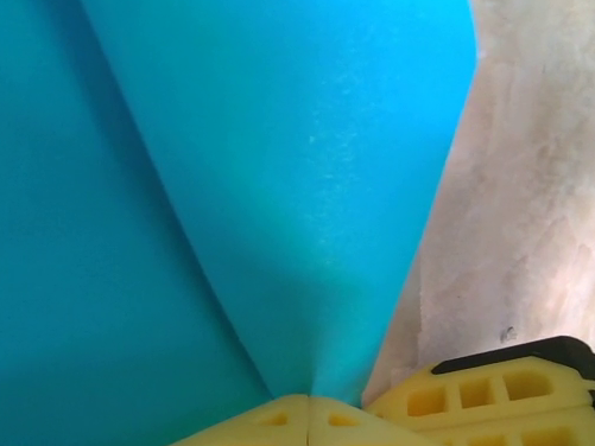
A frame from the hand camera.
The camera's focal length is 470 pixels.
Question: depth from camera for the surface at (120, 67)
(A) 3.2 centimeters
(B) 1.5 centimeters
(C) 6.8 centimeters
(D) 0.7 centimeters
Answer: C

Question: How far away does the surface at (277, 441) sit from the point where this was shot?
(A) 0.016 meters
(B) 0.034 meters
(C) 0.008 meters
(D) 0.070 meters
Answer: D

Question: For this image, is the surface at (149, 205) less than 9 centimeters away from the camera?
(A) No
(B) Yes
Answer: B

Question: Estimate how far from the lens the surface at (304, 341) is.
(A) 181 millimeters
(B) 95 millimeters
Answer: B

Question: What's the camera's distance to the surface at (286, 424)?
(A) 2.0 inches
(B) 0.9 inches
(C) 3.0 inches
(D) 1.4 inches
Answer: C

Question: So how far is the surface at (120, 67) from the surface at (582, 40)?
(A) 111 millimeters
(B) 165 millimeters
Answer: B

